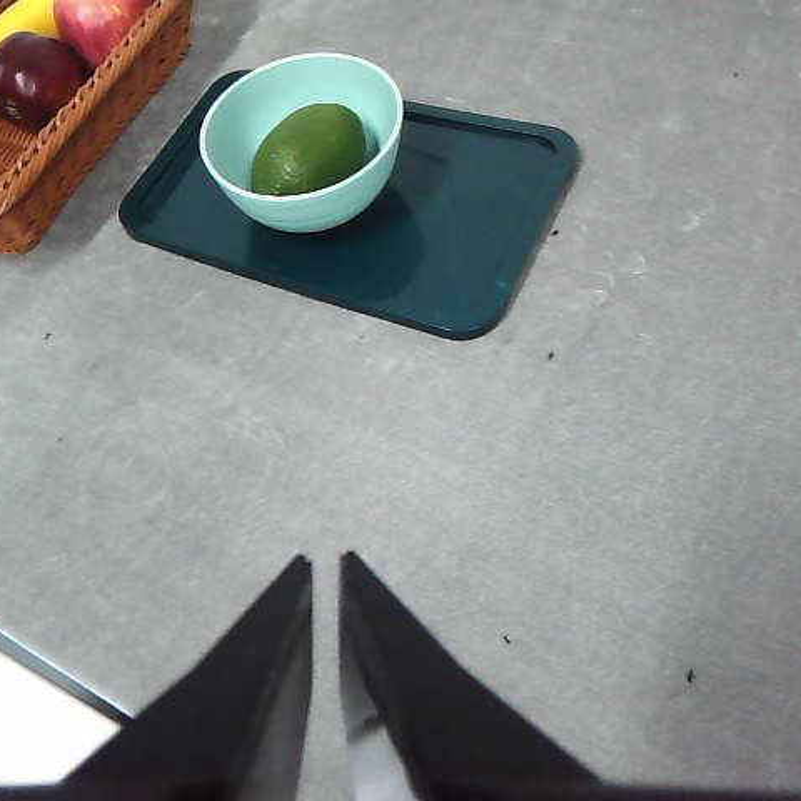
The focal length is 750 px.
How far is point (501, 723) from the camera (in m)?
0.074
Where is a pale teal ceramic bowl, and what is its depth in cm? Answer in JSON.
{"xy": [234, 129], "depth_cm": 45.9}
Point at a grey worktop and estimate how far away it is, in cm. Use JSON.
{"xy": [276, 451], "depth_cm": 40.1}
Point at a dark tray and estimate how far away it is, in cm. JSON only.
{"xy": [476, 219], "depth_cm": 45.3}
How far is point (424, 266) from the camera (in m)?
0.442
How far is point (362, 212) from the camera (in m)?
0.472
